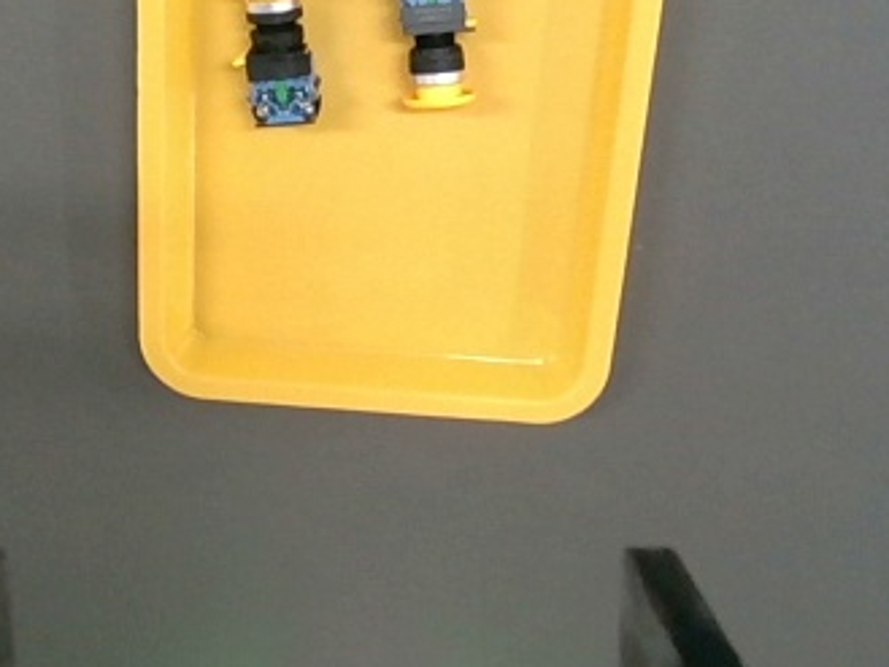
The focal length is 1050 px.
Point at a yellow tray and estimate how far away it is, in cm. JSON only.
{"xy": [385, 255], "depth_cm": 60.0}
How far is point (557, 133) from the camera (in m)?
0.575
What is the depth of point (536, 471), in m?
0.638
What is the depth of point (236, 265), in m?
0.604
